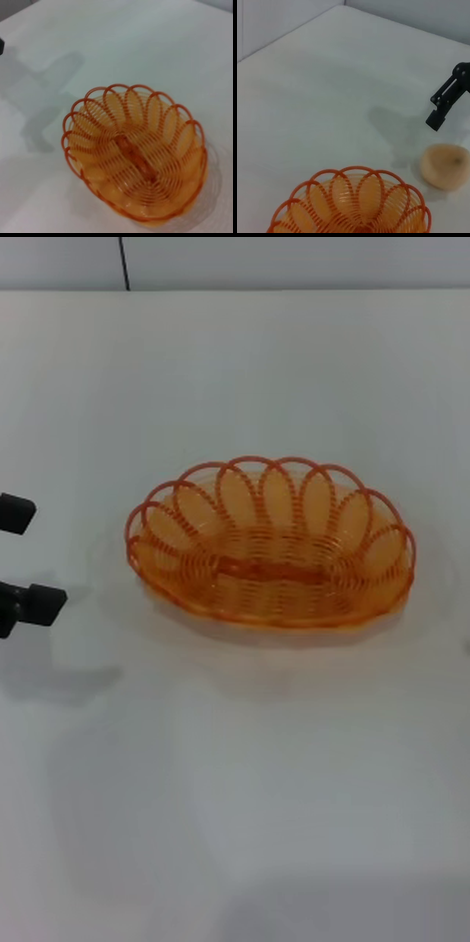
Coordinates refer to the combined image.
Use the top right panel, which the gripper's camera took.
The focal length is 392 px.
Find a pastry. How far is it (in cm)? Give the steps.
Location: (447, 166)
Edges: (420, 158), (469, 174)
Apparent size = √((469 - 420)² + (174 - 158)²) = 52 px
Real size ≈ 6.5 cm
Depth = focal length × real size / apparent size = 392 × 6.5 / 52 = 49.0 cm
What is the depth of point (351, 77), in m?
0.664
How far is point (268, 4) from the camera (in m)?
0.638
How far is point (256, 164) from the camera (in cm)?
45.5
